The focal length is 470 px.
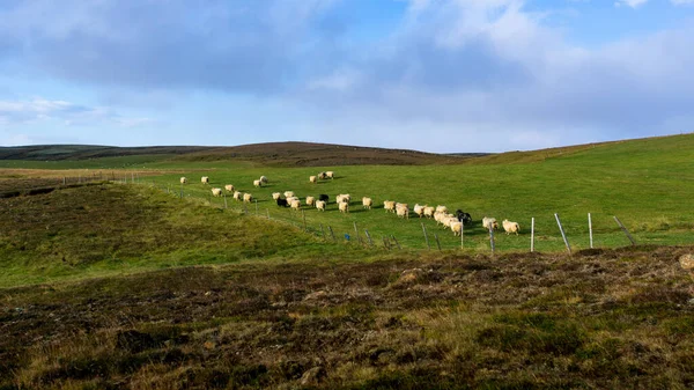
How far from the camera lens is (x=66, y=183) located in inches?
2643

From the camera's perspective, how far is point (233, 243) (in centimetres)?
3556

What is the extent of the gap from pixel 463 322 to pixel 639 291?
16.5 ft

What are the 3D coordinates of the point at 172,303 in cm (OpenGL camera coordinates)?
(-619, -387, -1686)

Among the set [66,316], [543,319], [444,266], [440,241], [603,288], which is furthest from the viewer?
[440,241]

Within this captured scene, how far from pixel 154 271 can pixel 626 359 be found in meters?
25.1

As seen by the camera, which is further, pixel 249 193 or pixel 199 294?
pixel 249 193

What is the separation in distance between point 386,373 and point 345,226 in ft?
103

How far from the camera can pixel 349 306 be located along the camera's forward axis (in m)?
13.5

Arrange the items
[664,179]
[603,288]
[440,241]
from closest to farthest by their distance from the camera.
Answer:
[603,288] < [440,241] < [664,179]

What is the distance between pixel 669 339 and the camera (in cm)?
798

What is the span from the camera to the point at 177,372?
8344 mm

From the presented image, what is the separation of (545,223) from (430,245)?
1069 centimetres

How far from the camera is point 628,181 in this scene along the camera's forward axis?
49.6m

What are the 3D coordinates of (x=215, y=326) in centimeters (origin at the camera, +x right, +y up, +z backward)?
(-323, -325, -1167)

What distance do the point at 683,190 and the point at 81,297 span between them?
162 ft

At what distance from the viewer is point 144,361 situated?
9.20 m

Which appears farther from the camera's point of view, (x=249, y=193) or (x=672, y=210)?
(x=249, y=193)

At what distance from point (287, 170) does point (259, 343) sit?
64.2m

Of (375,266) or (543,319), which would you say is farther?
(375,266)

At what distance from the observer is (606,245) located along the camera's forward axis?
83.4 ft

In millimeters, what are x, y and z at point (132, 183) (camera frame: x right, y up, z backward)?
(-28621, 1543, -63250)

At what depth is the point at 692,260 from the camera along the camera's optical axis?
14156 mm
